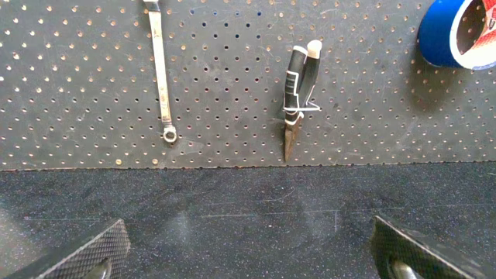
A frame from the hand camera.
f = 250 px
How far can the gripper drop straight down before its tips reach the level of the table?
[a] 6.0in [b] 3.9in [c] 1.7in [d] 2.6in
a
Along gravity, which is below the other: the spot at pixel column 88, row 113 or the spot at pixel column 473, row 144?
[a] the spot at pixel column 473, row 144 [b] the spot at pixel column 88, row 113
a
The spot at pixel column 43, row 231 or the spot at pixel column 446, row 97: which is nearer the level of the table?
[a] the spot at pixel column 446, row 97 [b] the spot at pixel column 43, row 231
b
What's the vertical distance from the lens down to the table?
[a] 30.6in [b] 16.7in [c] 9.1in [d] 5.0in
c
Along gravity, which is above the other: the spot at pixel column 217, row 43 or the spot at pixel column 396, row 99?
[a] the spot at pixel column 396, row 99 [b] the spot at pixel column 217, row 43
b
